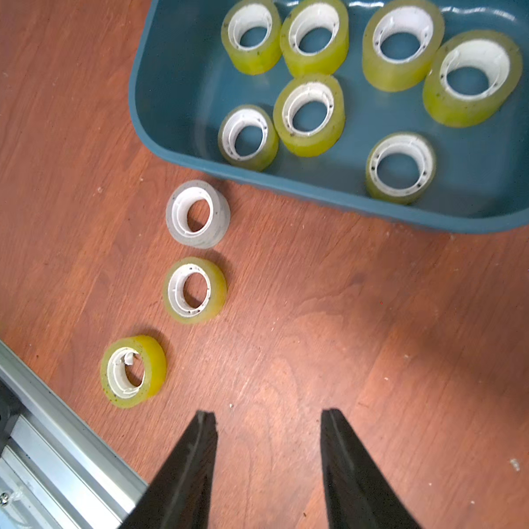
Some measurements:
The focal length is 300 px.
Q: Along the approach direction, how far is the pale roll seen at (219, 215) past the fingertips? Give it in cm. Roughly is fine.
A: about 15 cm
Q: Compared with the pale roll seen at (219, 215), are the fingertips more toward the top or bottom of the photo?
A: bottom
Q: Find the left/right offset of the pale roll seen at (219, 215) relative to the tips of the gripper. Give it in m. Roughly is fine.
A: left: 0.04 m
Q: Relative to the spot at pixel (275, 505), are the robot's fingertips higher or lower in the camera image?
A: higher
